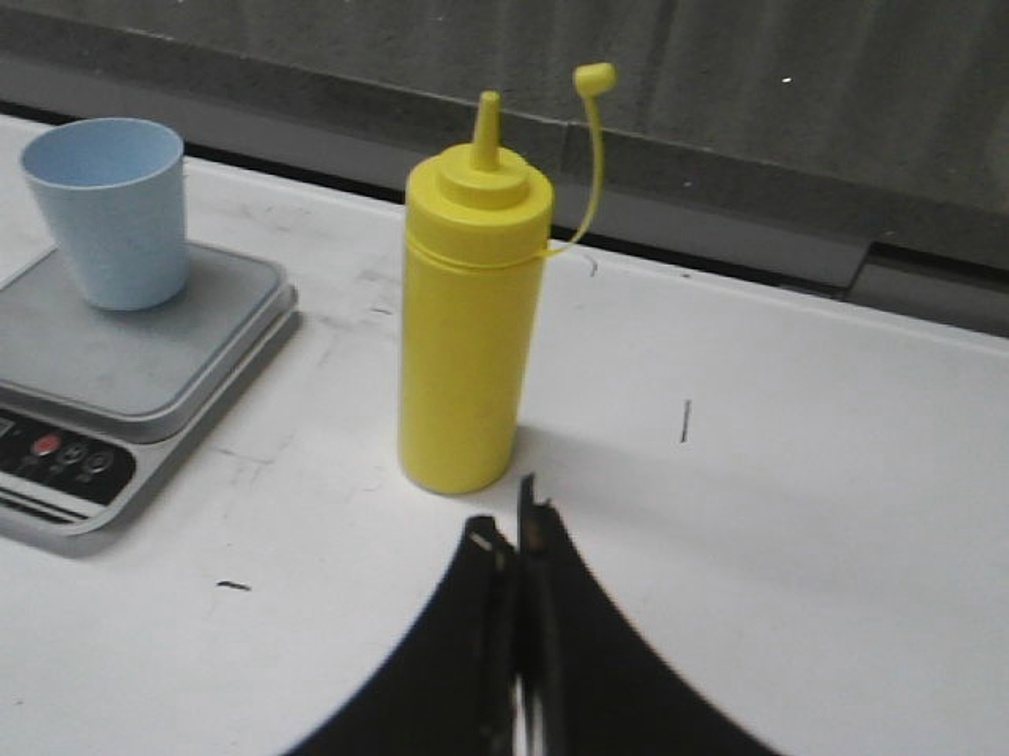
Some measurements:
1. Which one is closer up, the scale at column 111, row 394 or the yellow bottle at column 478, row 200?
The yellow bottle.
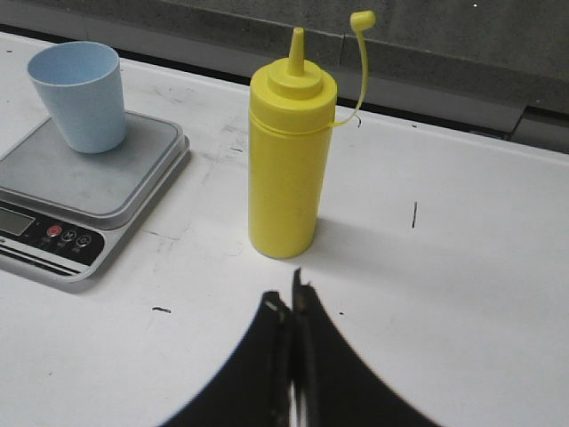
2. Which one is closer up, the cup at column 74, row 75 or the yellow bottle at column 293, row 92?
The yellow bottle.
